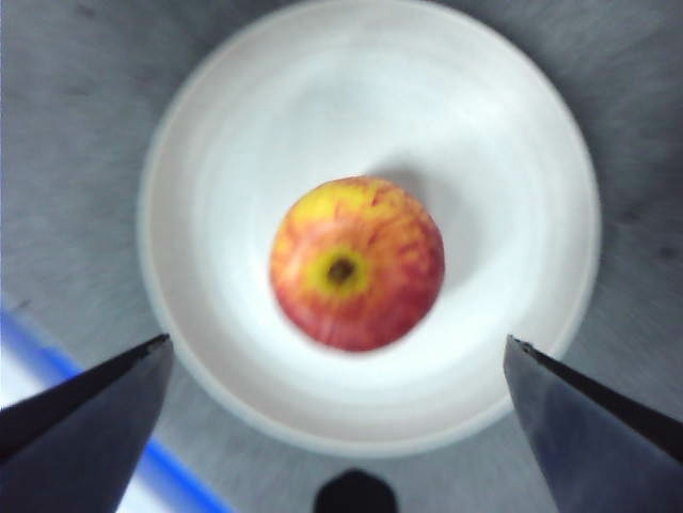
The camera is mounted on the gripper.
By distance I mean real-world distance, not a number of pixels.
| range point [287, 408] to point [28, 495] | 0.172 meters |
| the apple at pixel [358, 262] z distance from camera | 0.173 meters |
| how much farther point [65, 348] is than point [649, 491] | 0.188 meters |
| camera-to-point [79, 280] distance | 0.261 meters |
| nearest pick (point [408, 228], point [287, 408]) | point [408, 228] |
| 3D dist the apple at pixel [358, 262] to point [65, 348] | 0.192 meters |
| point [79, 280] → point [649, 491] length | 0.268 meters |
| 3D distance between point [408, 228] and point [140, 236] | 0.155 meters |
